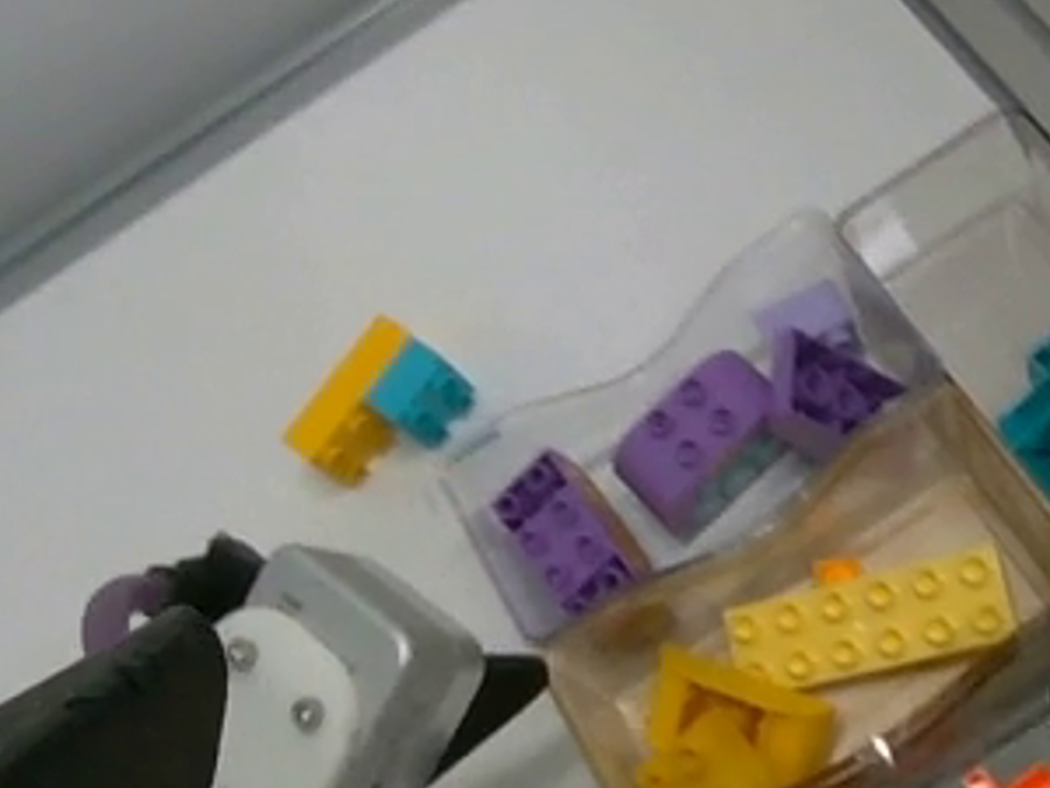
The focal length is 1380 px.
Is this statement true or false: the yellow lego seen at column 883, row 621 is not to the right of the purple lego seen at column 701, row 446?
=> false
On a slide of this picture viewed from its reverse side, which way from the purple lego seen at column 701, row 446 is the yellow lego seen at column 883, row 621, right or left?
=> left
Sweeping your gaze up the frame from its lower edge, which would you notice first, the purple lego seen at column 701, row 446 or the yellow lego seen at column 883, row 621?
=> the yellow lego
